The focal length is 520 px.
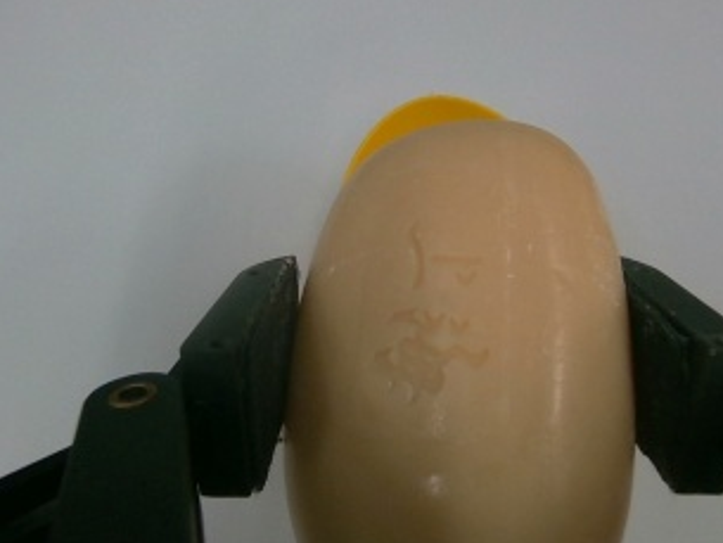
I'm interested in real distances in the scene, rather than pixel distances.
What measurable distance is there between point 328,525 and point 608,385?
46 mm

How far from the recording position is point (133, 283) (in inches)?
7.93

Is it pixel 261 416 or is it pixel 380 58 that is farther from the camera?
pixel 380 58

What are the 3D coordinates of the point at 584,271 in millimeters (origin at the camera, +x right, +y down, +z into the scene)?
(35, 0, 78)

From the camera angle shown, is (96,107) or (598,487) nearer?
(598,487)

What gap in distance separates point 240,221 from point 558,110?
0.148 meters

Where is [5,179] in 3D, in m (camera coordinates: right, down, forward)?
(-0.143, -0.038, 0.219)

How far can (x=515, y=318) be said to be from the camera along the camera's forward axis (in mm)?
73

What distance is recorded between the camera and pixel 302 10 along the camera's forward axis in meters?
0.250

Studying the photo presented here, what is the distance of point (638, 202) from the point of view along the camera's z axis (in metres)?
0.207

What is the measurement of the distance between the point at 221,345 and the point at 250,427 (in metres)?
0.012

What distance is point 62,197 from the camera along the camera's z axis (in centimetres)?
21.5

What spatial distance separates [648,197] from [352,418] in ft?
0.618

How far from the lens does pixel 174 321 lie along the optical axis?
0.641 feet

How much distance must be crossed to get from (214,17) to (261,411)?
0.756ft

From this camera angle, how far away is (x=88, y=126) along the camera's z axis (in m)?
0.227

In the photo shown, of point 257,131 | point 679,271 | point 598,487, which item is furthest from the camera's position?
point 257,131

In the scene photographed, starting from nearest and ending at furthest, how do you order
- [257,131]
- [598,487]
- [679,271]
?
[598,487], [679,271], [257,131]

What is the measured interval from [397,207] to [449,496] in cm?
4.4

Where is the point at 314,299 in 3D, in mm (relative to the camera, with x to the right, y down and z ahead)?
(-8, 5, 88)

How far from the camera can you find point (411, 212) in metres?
0.083

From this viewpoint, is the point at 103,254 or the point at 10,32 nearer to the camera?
the point at 103,254

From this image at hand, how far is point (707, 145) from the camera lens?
0.711ft
